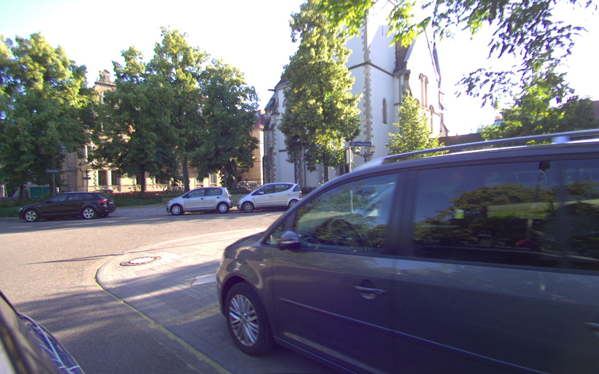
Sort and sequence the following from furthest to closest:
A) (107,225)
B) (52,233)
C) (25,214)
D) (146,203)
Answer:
(146,203) → (25,214) → (107,225) → (52,233)

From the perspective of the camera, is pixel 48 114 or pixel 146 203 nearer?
pixel 48 114

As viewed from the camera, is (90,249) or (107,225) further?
(107,225)

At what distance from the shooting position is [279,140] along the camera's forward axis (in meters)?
36.1

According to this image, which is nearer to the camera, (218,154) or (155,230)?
(155,230)

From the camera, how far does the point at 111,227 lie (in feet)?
40.6

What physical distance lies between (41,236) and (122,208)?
12.5m

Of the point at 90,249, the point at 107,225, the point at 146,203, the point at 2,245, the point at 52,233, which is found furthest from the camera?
the point at 146,203

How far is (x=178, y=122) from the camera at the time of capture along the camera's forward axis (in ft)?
130

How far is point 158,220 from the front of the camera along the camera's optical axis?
47.6 ft

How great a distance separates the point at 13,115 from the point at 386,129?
96.8 feet

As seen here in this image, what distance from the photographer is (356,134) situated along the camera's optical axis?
2165 cm

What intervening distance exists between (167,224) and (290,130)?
1290 centimetres

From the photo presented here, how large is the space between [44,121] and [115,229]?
13411mm

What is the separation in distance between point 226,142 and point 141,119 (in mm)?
8095

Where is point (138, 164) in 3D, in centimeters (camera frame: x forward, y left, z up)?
(2357, 1181, 156)

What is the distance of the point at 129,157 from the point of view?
22650 mm

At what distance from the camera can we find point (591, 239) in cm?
187

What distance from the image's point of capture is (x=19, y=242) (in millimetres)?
9334

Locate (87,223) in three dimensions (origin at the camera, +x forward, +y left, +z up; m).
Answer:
(14.21, 9.45, -1.68)

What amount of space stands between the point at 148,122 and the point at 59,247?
1735cm

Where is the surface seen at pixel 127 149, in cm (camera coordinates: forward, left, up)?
(2356, 1264, 267)

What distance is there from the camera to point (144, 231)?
1116 centimetres
